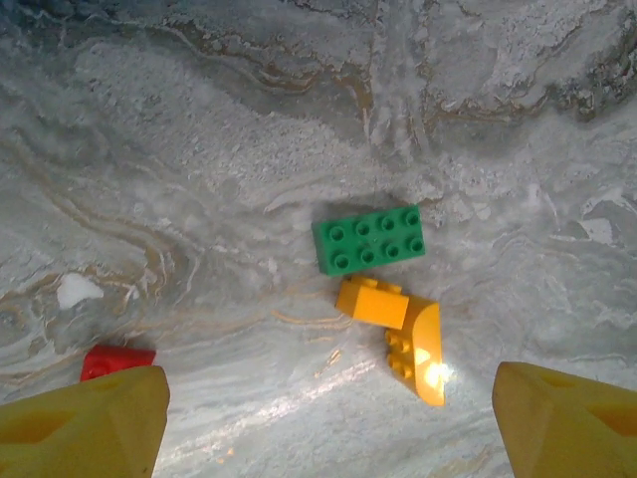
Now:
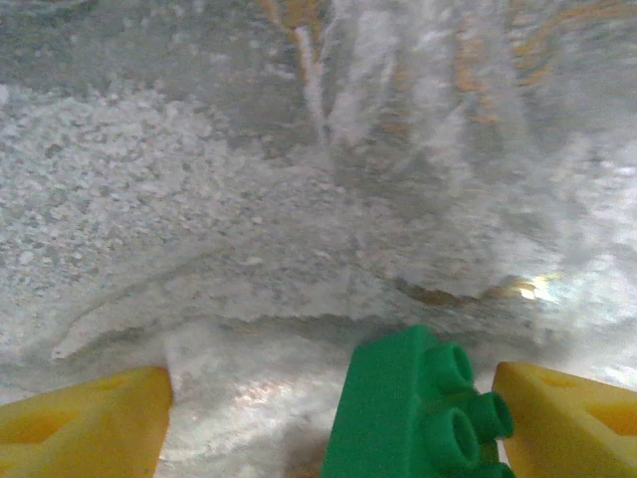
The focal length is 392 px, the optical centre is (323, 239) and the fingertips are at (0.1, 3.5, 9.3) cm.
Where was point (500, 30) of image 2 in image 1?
[420, 117]
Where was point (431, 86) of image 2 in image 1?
[401, 130]
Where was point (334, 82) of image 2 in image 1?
[372, 125]
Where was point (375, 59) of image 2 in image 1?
[385, 120]
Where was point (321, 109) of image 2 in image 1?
[368, 133]
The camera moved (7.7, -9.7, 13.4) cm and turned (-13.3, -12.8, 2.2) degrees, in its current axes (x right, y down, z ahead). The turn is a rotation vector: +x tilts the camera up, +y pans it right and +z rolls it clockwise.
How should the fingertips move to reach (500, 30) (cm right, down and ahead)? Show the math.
Match in image 1: (420, 117)
Lens distortion: small
Corrected for the turn = (420, 117) rotated by (13.3, 12.8, -2.2) degrees = (531, -17)
Parallax in y = -17 - 30 = -47 px
Pixels from centre = -17 - 239 = -256 px
Depth = (focal length * move down - pixels from centre * move ahead) / parallax = (392 * (-9.7) - (-256) * 13.4) / (-47) = (-3802.4 - (-3430.4)) / (-47) = -372 / (-47) = 7.9 cm
Right of the camera = (x - centre x) * depth / focal length = (500 - 323) * 7.9 / 392 = 3.6 cm
Down from the camera = (y - centre y) * depth / focal length = (30 - 239) * 7.9 / 392 = -4.2 cm
From the fingertips = (right, down, depth) - fingertips = (3.6, -4.2, 7.9) - (0.1, 3.5, 9.3) = (3.5, -7.7, -1.4) cm
Between the fingers? no
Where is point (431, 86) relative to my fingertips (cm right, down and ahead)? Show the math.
Match in image 1: (401, 130)
Lens distortion: small
Corrected for the turn = (401, 130) rotated by (13.3, 12.8, -2.2) degrees = (505, 4)
Parallax in y = 4 - 86 = -82 px
Pixels from centre = 4 - 239 = -235 px
Depth = (focal length * move down - pixels from centre * move ahead) / parallax = (392 * (-9.7) - (-235) * 13.4) / (-82) = (-3802.4 - (-3149)) / (-82) = -653.4 / (-82) = 8.0 cm
Right of the camera = (x - centre x) * depth / focal length = (431 - 323) * 8.0 / 392 = 2.2 cm
Down from the camera = (y - centre y) * depth / focal length = (86 - 239) * 8.0 / 392 = -3.1 cm
From the fingertips = (right, down, depth) - fingertips = (2.2, -3.1, 8.0) - (0.1, 3.5, 9.3) = (2.1, -6.6, -1.3) cm
Between the fingers? no
